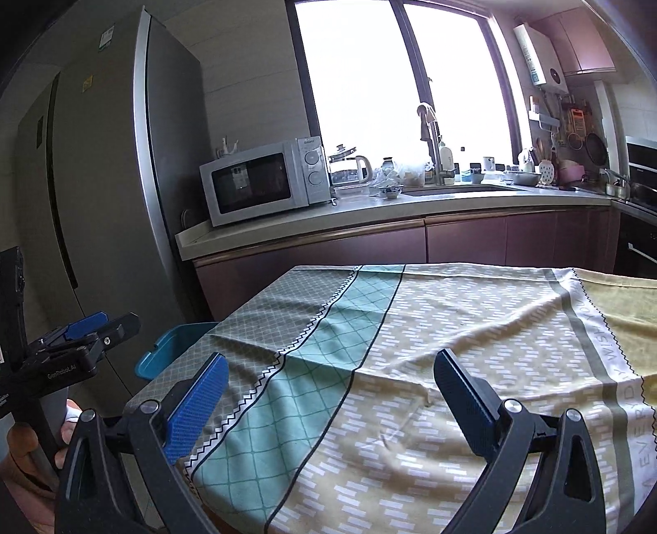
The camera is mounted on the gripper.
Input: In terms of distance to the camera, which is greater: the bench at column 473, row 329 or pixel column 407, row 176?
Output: Looks like pixel column 407, row 176.
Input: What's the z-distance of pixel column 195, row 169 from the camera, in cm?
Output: 90.5cm.
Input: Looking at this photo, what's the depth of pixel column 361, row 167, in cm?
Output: It's 113.2cm away.
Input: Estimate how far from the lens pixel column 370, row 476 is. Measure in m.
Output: About 0.134m from the camera.
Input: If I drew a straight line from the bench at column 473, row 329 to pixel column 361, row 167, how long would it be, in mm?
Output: Approximately 1030mm.
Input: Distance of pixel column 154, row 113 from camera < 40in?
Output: Yes.
